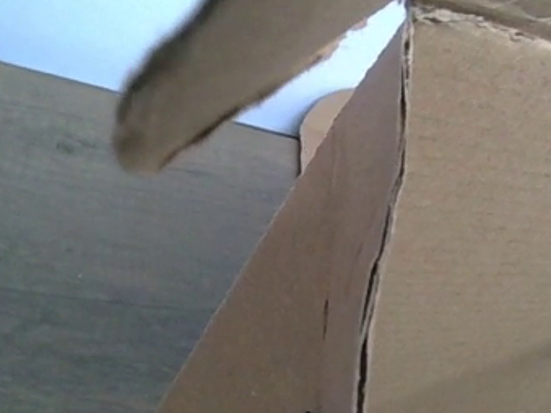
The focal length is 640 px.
The camera is separated from the spot at x=392, y=65 by 0.09m.
From the viewpoint of this photo, the spot at x=62, y=195 is 0.40m away.
The spot at x=481, y=113 and the spot at x=88, y=285 differ in depth, and the closer of them is the spot at x=481, y=113.
The 3D distance between the spot at x=231, y=132 and the spot at x=392, y=65 comes to 0.45m.
From the viewpoint of this photo, the spot at x=543, y=267 is 0.15m away.
The estimated depth of the spot at x=451, y=334 from the camera is 0.16m.
